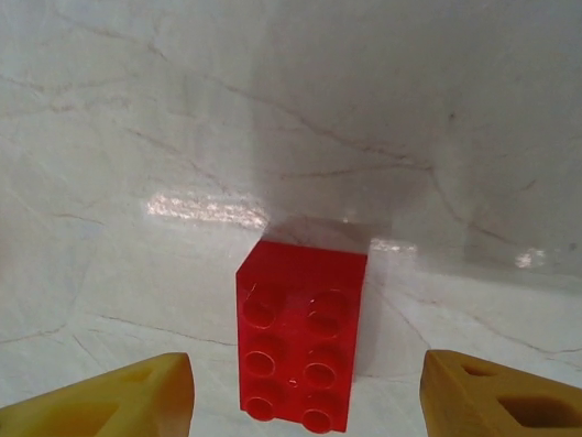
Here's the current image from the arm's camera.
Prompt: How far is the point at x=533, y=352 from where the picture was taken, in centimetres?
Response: Maybe 11.8 cm.

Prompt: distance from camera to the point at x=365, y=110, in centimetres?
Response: 10.4 cm from the camera.

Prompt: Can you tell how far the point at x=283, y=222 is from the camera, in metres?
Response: Somewhere near 0.122 m.

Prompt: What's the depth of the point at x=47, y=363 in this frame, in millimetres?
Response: Estimated at 173 mm.

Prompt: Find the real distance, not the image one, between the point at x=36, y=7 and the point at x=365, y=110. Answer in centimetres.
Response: They're about 9.2 cm apart.

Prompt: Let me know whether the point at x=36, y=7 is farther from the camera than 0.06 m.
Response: yes

